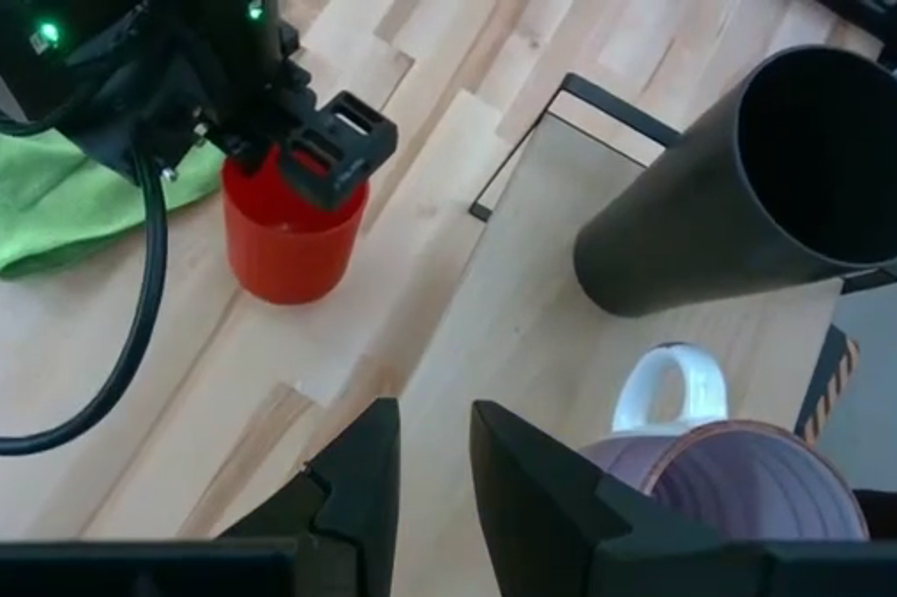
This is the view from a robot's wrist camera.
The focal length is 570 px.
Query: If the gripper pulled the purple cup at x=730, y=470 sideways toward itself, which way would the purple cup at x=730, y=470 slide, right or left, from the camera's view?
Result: left
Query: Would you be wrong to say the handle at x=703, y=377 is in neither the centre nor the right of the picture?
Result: yes
